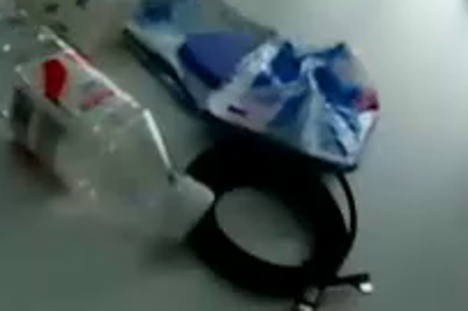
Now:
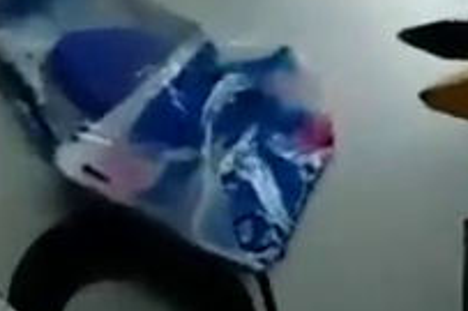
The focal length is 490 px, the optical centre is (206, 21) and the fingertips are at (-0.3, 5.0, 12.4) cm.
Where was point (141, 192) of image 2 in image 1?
[267, 122]
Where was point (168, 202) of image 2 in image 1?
[286, 125]
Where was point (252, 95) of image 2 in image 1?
[323, 72]
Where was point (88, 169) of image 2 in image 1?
[231, 108]
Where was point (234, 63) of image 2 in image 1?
[307, 53]
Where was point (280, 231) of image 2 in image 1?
[353, 156]
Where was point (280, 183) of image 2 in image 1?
[349, 126]
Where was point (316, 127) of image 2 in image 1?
[365, 97]
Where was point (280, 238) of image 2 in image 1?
[353, 160]
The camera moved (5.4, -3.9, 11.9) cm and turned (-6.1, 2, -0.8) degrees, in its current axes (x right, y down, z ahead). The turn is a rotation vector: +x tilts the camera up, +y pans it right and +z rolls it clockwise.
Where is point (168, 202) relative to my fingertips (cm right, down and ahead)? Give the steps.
In image 1: (286, 125)
Lens distortion: small
Corrected for the turn = (286, 125) rotated by (6.1, -2, 0.8) degrees = (266, 72)
Parallax in y = 72 − 202 = -130 px
Pixels from centre = 72 − 21 = 51 px
Depth = (focal length × move down − pixels from centre × move ahead) / parallax = (490 × (-3.9) − 51 × 11.9) / (-130) = (-1911 − 606.9) / (-130) = -2517.9 / (-130) = 19.4 cm
Right of the camera ≈ -1.6 cm
Down from the camera ≈ 7.5 cm
Offset = (right, down, depth) − fingertips = (-1.6, 7.5, 19.4) − (-0.3, 5.0, 12.4) = (-1.3, 2.5, 7.0) cm
Would the fingertips close on that exact spot? no
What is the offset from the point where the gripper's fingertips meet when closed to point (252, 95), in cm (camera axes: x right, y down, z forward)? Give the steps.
In image 1: (323, 72)
Lens distortion: small
Corrected for the turn = (323, 72) rotated by (6.1, -2, 0.8) degrees = (304, 21)
Parallax in y = 21 − 95 = -74 px
Pixels from centre = 21 − 21 = 0 px
Depth = (focal length × move down − pixels from centre × move ahead) / parallax = (490 × (-3.9) − 0 × 11.9) / (-74) = (-1911 − 0) / (-74) = -1911 / (-74) = 25.8 cm
Right of the camera = (x − centre x) × depth / focal length = (252 − 206) × 25.8 / 490 = 2.4 cm
Down from the camera = (y − centre y) × depth / focal length = (95 − 21) × 25.8 / 490 = 3.9 cm
Offset = (right, down, depth) − fingertips = (2.4, 3.9, 25.8) − (-0.3, 5.0, 12.4) = (2.7, -1.1, 13.4) cm
Would the fingertips close on that exact spot? no
